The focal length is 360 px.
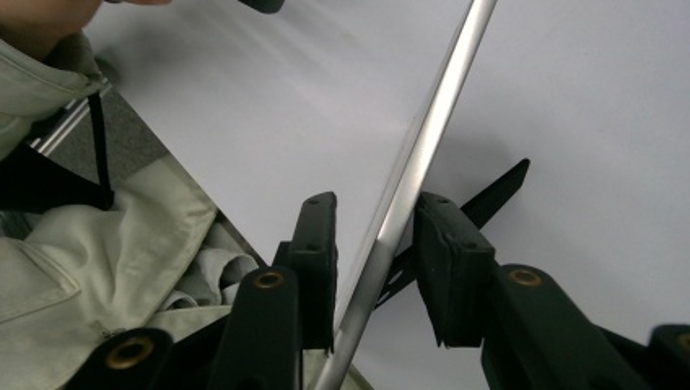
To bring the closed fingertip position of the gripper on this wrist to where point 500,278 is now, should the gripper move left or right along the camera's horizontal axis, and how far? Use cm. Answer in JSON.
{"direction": "right", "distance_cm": 2.1}

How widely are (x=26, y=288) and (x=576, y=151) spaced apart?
1.277ft

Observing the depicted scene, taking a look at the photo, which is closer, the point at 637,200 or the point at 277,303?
the point at 277,303

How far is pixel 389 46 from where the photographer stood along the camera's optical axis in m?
0.266

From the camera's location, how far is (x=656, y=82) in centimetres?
22.0

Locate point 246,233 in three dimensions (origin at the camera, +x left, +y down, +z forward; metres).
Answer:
(0.075, 0.029, 0.270)

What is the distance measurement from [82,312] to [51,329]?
2.0cm

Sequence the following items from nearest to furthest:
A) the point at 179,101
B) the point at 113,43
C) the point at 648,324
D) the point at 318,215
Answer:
the point at 318,215, the point at 648,324, the point at 179,101, the point at 113,43

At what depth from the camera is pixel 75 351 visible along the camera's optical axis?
0.227m

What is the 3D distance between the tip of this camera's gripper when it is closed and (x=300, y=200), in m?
0.157

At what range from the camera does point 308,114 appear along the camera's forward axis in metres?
0.273

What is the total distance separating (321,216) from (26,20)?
0.273 metres

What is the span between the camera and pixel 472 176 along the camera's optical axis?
0.238m

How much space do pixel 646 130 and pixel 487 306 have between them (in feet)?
0.730

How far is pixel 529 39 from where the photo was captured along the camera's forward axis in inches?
9.53

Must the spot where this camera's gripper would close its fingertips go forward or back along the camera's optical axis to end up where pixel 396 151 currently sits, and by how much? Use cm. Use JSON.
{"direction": "forward", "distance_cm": 14.0}

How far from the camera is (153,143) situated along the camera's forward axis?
1141 millimetres

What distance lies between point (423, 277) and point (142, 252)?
10.78 inches

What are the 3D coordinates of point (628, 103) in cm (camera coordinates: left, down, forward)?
(-18.0, -5.8, 22.2)

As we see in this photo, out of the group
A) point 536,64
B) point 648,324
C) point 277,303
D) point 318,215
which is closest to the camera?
point 277,303

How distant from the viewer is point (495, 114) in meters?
0.240

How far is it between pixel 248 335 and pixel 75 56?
34.4 cm

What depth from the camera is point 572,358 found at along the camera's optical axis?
0.162ft

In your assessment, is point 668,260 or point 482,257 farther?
point 668,260

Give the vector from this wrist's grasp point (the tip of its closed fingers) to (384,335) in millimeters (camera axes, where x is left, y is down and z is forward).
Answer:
(-18, 88, 124)

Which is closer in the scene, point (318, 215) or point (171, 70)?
point (318, 215)

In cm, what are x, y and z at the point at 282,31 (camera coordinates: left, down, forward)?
(5.1, -13.4, 29.0)
